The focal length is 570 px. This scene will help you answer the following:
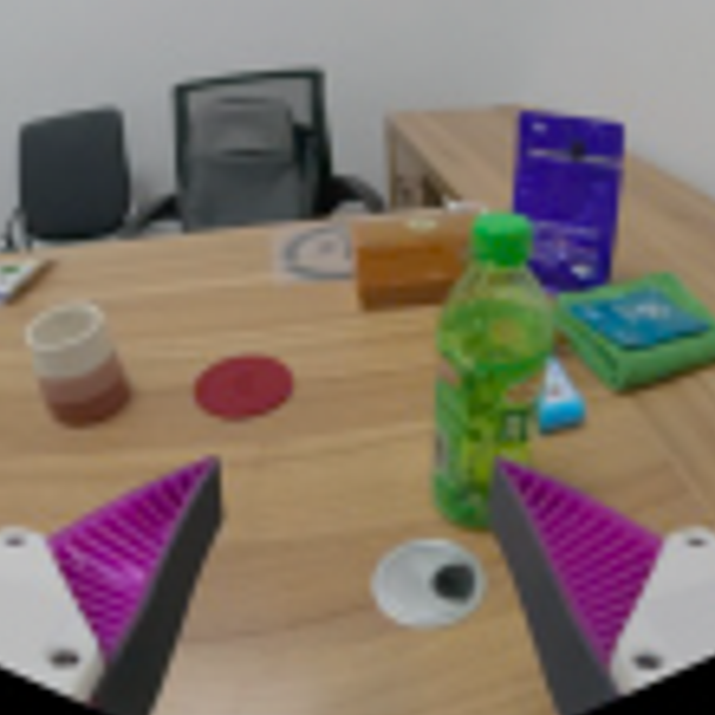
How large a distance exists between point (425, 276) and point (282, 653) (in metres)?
0.409

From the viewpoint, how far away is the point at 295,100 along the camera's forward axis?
1444 mm

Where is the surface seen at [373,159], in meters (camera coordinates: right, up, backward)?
(0.058, 0.683, -1.887)

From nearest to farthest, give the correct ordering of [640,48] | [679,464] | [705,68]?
1. [679,464]
2. [705,68]
3. [640,48]

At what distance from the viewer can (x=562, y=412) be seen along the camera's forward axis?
45.1 cm

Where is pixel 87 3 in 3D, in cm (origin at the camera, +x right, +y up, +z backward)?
(-88.0, 109.0, -140.4)

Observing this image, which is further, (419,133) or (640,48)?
(419,133)

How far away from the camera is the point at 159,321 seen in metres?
0.648

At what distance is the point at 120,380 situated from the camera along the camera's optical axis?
1.672ft

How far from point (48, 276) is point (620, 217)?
91.0 centimetres

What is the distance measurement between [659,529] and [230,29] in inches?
70.06

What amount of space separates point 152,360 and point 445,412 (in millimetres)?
361

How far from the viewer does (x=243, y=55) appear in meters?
1.608

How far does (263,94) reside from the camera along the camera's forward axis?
1421 mm

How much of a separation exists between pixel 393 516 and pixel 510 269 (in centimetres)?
20.5

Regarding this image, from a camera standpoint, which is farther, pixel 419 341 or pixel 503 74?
pixel 503 74

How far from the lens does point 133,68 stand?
1.559m

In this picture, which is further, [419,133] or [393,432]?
[419,133]

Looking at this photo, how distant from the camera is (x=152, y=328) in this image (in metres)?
0.636

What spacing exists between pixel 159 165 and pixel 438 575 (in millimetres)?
1748

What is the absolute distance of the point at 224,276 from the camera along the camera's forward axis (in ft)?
2.411

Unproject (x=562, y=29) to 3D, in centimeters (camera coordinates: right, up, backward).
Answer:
(56.6, 85.6, -127.0)

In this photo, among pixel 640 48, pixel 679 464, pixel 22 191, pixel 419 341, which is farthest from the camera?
pixel 22 191
